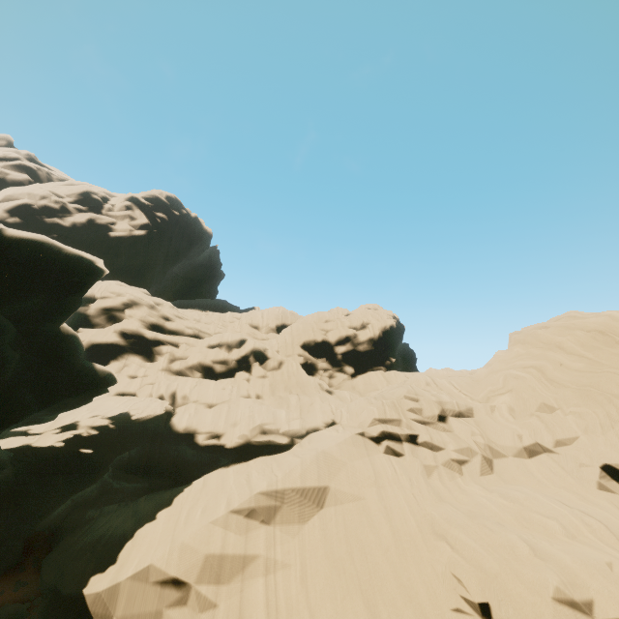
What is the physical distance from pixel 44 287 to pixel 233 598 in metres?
14.2

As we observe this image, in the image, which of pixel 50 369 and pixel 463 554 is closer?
pixel 50 369

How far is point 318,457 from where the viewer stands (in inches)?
679

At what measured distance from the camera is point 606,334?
69.2 feet

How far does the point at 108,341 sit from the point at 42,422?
820 inches

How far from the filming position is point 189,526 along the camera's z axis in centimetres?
1522

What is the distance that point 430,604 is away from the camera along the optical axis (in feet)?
39.2

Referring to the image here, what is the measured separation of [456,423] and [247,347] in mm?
19712

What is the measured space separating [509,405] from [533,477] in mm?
4429

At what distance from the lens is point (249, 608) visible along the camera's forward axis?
1279 cm

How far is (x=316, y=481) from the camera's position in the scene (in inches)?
648

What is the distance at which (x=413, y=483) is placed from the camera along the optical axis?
54.9 ft

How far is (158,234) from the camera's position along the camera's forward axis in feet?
176

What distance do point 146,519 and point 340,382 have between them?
19.9 m

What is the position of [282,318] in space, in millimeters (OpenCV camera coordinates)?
(-3993, 1380, 46469)

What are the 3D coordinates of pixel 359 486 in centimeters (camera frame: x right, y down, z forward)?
(262, 934, 1628)

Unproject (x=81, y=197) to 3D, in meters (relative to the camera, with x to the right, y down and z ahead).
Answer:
(-37.69, -18.49, 51.22)

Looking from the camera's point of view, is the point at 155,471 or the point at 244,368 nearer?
the point at 155,471

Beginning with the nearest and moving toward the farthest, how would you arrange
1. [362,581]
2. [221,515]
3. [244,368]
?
[362,581] < [221,515] < [244,368]

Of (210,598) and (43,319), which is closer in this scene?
(43,319)

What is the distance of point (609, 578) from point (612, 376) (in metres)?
11.6

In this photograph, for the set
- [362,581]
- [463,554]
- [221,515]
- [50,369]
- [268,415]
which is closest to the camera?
[50,369]

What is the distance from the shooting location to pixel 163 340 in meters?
31.2
